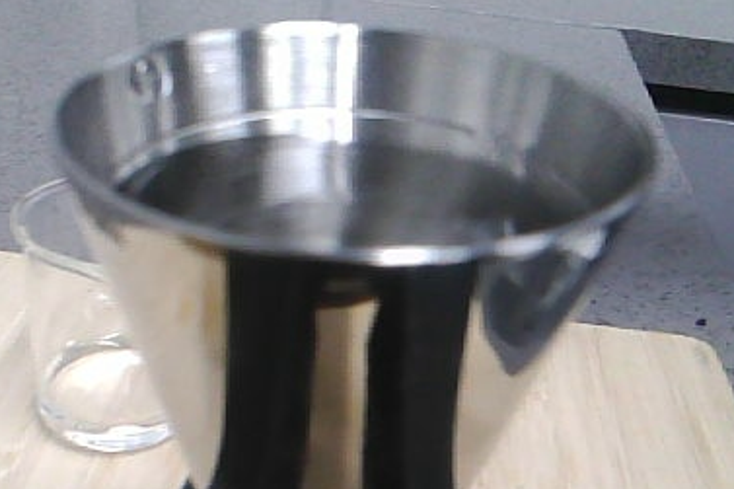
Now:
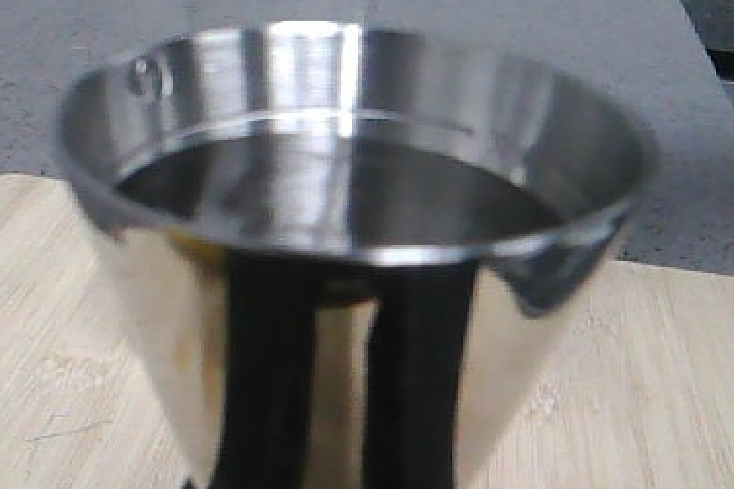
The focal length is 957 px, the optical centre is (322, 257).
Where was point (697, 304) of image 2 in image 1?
[629, 365]
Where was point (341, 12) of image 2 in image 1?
hidden
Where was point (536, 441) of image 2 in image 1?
out of view
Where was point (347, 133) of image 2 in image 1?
moved
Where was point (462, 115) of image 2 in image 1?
moved
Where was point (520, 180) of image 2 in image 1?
moved
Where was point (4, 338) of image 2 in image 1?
out of view
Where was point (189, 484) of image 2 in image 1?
on the gripper
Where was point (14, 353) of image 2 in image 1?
out of view
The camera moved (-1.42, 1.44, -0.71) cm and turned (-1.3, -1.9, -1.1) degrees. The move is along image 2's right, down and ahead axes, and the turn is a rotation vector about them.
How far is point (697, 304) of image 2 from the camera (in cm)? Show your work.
In image 1: (629, 365)
Lens distortion: small
With the camera's turn undone = (629, 365) rotated by (1.3, 1.9, 1.1) degrees = (662, 350)
Parallax in y = 350 - 304 = 46 px
Pixels from centre = 350 - 257 = 93 px
Depth = (focal length * move down - pixels from centre * move ahead) / parallax = (957 * 1.44 - 93 * (-0.71)) / 46 = (1378.08 - (-66.03)) / 46 = 1444.11 / 46 = 31.4 cm
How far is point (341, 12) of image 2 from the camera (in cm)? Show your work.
In image 1: hidden, so can't triangulate
Depth by eye ≈ 60.9 cm
